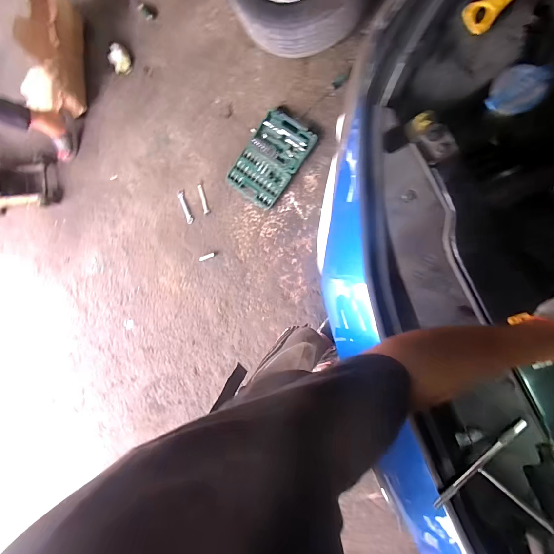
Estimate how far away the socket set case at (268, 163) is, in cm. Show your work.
Opposite edges: (301, 118), (246, 197)
Real span parallel to the image plane: about 44.3 cm
Apparent span = sqrt((301 - 246)^2 + (197 - 118)^2) = 96 px
Focal length: about 290 px
Depth = focal length * real span / apparent span = 290 * 44.3 / 96 = 133.8 cm
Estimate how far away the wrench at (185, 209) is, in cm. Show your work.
Opposite edges: (179, 191), (191, 224)
Real span parallel to the image plane: about 17.7 cm
Apparent span = sqrt((191 - 179)^2 + (224 - 191)^2) = 35 px
Depth = focal length * real span / apparent span = 290 * 17.7 / 35 = 146.7 cm
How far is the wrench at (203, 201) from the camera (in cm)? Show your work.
Opposite edges: (199, 183), (207, 214)
Real span parallel to the image plane: about 16.0 cm
Apparent span = sqrt((207 - 199)^2 + (214 - 183)^2) = 32 px
Depth = focal length * real span / apparent span = 290 * 16.0 / 32 = 145.0 cm
